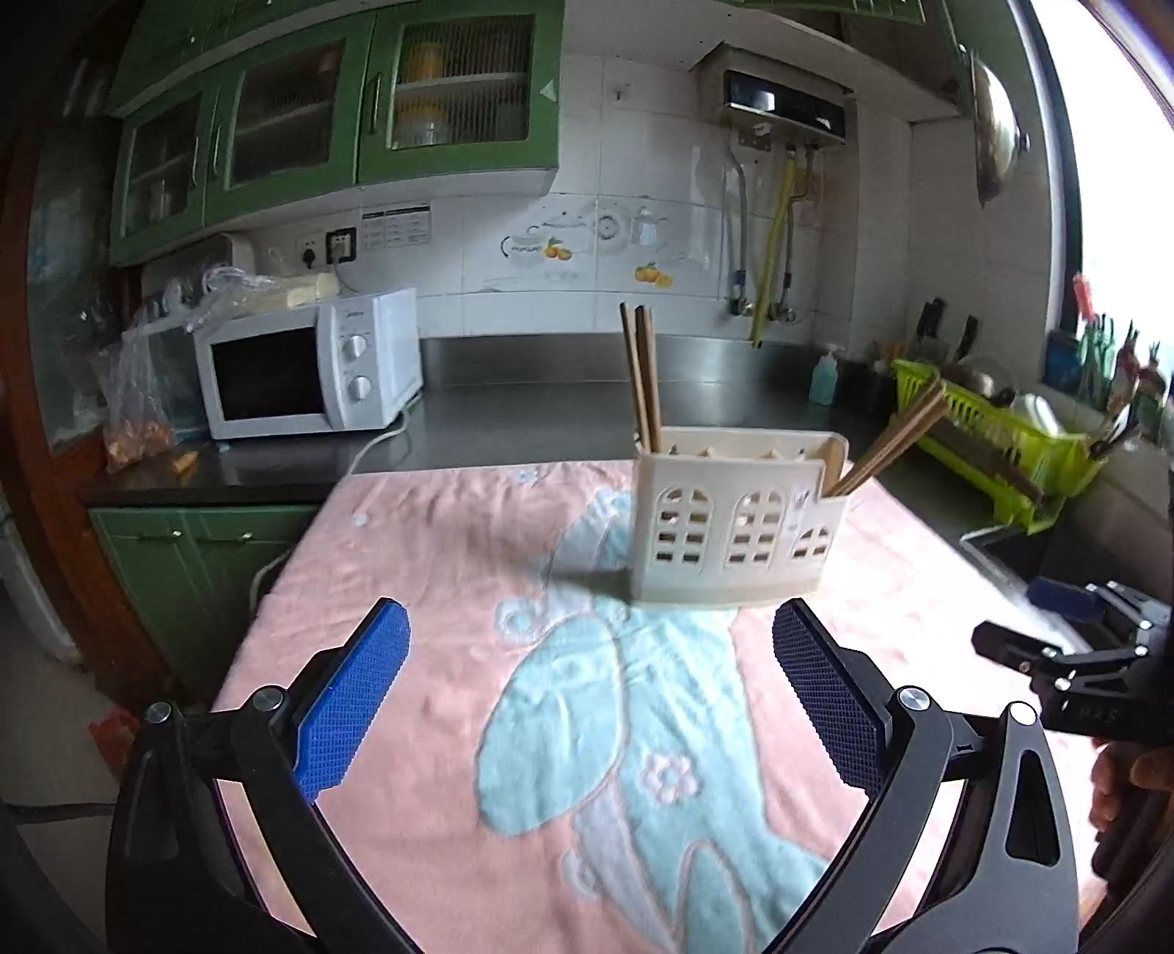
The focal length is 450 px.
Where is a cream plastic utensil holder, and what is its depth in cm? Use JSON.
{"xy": [735, 525], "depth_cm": 34.4}
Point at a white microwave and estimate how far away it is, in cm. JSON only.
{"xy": [328, 365], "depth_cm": 67.9}
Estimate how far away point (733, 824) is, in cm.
20.2
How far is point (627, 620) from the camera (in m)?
0.37
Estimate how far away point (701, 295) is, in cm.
110.5
